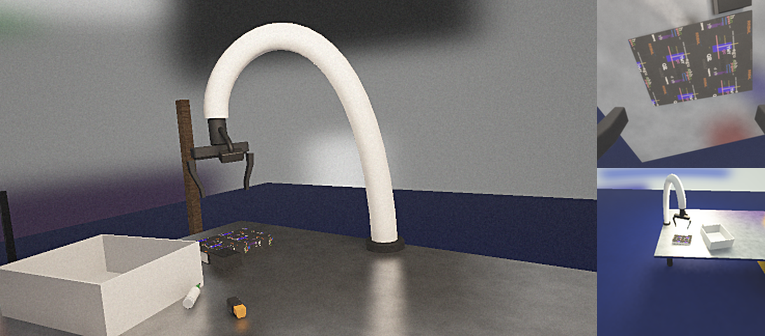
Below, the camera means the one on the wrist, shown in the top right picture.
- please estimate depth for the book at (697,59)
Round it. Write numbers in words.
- twenty centimetres
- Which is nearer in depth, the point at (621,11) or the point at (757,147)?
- the point at (621,11)
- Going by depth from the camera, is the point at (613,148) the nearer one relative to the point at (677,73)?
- nope
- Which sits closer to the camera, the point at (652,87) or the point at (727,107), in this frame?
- the point at (652,87)
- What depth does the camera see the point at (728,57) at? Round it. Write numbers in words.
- twenty centimetres
